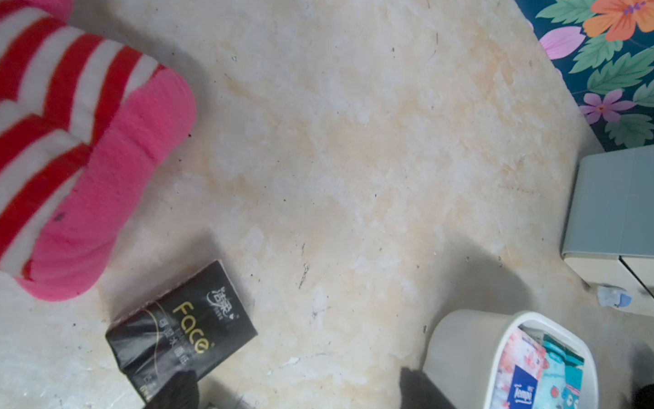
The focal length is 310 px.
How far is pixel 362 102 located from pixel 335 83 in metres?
0.03

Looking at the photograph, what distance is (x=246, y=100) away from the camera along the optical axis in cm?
20.1

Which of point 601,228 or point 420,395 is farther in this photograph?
point 601,228

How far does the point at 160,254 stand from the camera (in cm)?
16.8

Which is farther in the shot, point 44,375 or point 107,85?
point 44,375

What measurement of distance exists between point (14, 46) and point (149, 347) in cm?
12.6

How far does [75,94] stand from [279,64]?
5.59 inches

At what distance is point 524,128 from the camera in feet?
1.24

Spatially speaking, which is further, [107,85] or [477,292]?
[477,292]

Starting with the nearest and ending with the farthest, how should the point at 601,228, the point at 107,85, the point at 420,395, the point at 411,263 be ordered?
1. the point at 420,395
2. the point at 107,85
3. the point at 411,263
4. the point at 601,228

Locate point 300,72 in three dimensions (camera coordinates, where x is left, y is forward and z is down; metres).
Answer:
(0.021, 0.225, -0.090)

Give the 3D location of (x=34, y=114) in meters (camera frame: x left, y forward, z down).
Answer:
(0.093, 0.090, -0.027)

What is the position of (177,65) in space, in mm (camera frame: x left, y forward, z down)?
(91, 180, -78)

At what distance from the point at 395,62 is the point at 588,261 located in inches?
12.61

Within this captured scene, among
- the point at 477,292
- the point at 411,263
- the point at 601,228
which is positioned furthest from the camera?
the point at 601,228

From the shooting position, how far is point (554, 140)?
0.41 m

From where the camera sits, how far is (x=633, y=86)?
44.1 centimetres

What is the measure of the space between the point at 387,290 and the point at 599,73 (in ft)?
1.42

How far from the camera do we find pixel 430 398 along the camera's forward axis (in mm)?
79

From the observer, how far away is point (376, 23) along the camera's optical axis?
10.51 inches

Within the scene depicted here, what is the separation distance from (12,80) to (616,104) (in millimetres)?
641

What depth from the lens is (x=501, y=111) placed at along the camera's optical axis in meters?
0.36

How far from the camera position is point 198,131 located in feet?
0.60
